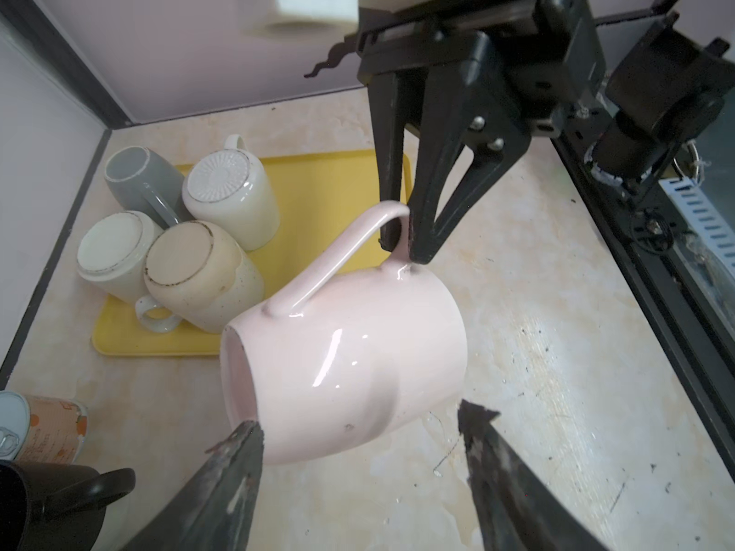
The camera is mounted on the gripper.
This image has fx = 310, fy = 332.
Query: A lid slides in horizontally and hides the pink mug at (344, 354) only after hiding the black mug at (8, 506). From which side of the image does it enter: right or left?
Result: Left.
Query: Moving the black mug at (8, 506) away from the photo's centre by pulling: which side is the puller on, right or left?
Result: Left.
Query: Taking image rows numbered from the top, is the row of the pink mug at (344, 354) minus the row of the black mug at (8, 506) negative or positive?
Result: Negative.
